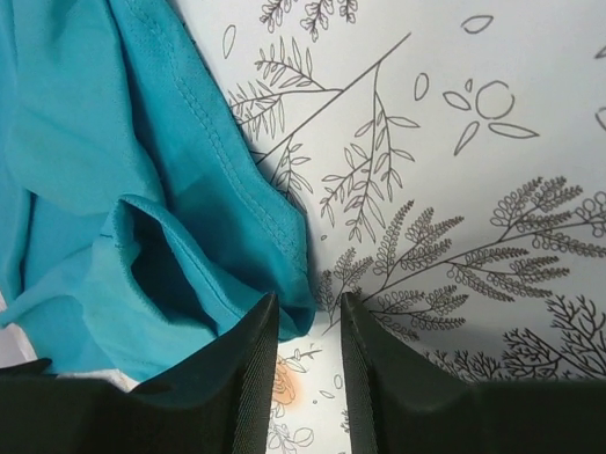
If the robot picked up the teal cloth at (131, 227), which horizontal direction would it need to carry it to reach the fabric at (506, 94)?
right
Vertical direction only, in the image: which way is the teal cloth at (131, 227) from the fabric at (506, 94), up or down?
down
to bring the fabric at (506, 94) to the teal cloth at (131, 227), closer to camera or farther from camera?
farther
